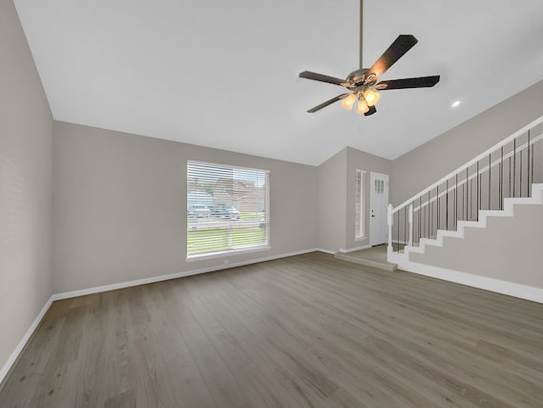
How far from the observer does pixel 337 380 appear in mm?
1500

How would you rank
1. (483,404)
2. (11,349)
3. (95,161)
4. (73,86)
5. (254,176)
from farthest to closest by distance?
(254,176), (95,161), (73,86), (11,349), (483,404)

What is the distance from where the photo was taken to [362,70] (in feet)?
6.01

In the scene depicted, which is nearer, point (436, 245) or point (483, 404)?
point (483, 404)

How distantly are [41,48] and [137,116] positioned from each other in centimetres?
103

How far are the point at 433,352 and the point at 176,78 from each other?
3921mm

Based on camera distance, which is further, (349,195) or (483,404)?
(349,195)

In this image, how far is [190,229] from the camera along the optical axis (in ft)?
13.1

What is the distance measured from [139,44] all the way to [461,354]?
4.19 m

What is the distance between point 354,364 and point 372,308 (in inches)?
42.5

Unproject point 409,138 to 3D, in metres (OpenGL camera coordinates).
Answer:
(3.61, 1.71, -5.24)

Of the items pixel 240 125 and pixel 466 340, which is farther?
pixel 240 125

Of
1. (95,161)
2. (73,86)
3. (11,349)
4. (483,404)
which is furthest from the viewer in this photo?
(95,161)

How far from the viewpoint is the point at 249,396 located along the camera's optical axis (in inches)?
55.9

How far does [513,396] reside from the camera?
1.30 metres

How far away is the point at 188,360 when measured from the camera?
5.89 ft

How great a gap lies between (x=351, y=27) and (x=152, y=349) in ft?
12.7

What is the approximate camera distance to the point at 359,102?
2105mm

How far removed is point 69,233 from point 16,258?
47.3 inches

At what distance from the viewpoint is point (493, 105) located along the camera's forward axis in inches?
179

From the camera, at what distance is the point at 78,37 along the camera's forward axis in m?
2.13

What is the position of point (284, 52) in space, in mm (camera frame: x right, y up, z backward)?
(175, 1819, -2512)

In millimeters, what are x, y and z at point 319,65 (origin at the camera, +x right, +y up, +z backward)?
(649, 1837, -2756)
